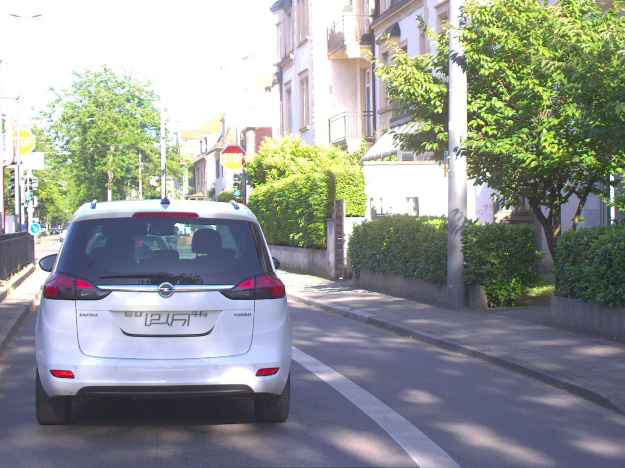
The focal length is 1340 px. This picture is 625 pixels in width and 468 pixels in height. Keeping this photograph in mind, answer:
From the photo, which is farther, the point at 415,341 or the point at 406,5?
the point at 406,5

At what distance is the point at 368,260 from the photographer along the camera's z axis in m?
28.0

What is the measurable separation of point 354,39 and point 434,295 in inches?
1132

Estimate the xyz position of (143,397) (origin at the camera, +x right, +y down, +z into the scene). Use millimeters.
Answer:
(-1087, 1047, 8645)

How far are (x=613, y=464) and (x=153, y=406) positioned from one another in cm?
312

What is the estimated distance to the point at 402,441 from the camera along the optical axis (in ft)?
30.0

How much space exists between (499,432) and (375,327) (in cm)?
988

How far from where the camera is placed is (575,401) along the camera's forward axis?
1126 cm

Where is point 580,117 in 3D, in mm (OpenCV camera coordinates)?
(3896, -1692, 19458)

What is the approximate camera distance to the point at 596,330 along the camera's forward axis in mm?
15723

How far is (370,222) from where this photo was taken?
90.5ft

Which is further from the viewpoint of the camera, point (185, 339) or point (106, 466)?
point (185, 339)

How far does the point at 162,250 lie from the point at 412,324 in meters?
10.0

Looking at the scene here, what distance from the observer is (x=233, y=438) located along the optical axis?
9.18 m

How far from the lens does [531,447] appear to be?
8966 mm

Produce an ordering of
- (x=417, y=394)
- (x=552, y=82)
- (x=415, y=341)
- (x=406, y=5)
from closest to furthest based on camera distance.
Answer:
(x=417, y=394) → (x=415, y=341) → (x=552, y=82) → (x=406, y=5)

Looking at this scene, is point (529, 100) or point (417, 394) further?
point (529, 100)

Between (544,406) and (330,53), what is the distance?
4241cm

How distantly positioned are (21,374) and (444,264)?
1036 cm

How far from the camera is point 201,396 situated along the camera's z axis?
8690 millimetres

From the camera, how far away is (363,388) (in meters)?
12.0

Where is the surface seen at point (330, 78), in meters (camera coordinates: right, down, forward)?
(0.70, -6.05, 52.50)

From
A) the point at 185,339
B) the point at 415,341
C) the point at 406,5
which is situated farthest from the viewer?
the point at 406,5
